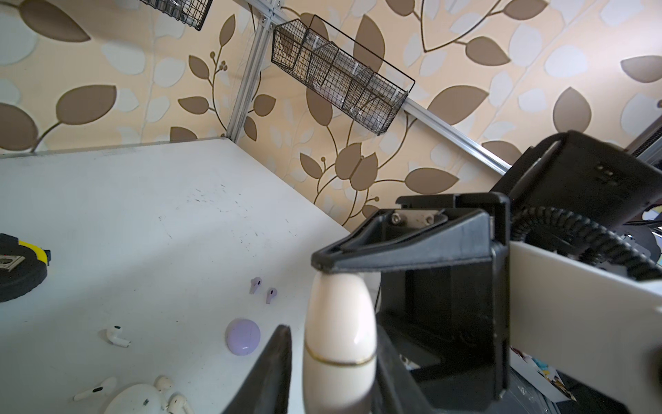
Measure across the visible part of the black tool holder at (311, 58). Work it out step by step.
Real size ~ 43.5 cm
Edges: (275, 27), (399, 110)
Size in the image = sqrt((399 - 275)**2 + (110 - 27)**2) = 149 px
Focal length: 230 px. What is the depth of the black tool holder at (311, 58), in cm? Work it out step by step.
Distance = focal length * real size / size in the image = 230 * 43.5 / 149 = 67.1 cm
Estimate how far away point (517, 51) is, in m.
0.57
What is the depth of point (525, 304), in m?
0.12
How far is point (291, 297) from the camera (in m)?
0.48
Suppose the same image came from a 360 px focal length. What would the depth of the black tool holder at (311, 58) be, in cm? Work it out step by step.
Distance = focal length * real size / size in the image = 360 * 43.5 / 149 = 105.1 cm
